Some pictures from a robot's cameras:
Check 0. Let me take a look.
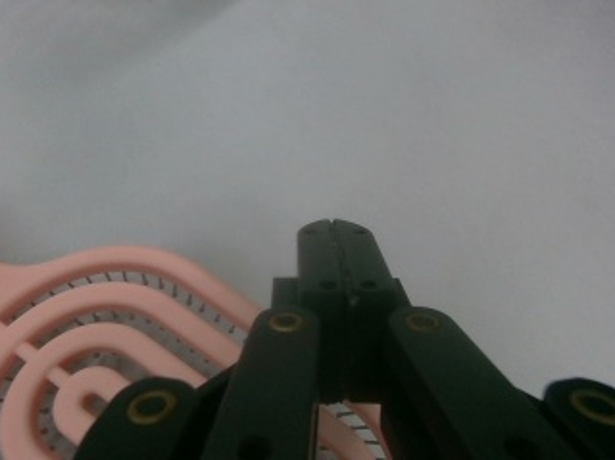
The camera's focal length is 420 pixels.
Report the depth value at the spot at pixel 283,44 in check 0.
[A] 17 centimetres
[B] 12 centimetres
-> [A]
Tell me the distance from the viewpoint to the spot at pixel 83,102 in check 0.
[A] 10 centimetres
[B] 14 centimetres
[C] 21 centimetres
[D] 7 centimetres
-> [B]
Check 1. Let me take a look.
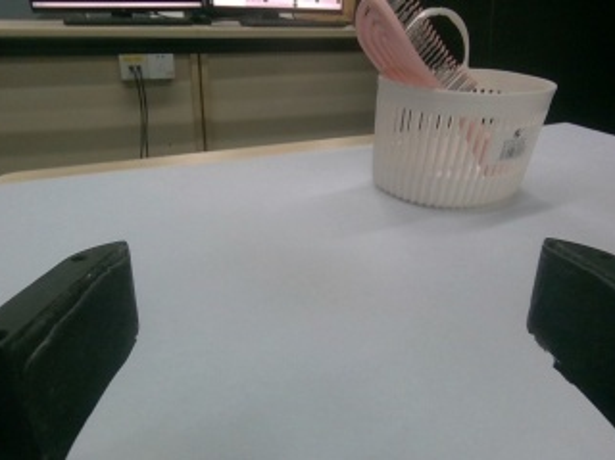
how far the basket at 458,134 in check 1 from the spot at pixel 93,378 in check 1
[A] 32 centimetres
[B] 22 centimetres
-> [A]
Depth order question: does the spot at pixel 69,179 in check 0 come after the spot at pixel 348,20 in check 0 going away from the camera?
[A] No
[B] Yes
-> [A]
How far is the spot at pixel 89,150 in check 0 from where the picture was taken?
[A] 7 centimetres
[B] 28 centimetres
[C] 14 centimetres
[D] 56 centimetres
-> [C]
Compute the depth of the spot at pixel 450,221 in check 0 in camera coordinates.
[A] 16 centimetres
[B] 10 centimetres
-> [A]
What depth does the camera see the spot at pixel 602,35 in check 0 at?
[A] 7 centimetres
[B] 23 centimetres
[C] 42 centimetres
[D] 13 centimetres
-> [B]
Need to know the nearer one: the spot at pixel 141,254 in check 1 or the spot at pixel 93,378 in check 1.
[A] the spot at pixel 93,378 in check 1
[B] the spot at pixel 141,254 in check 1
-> [A]
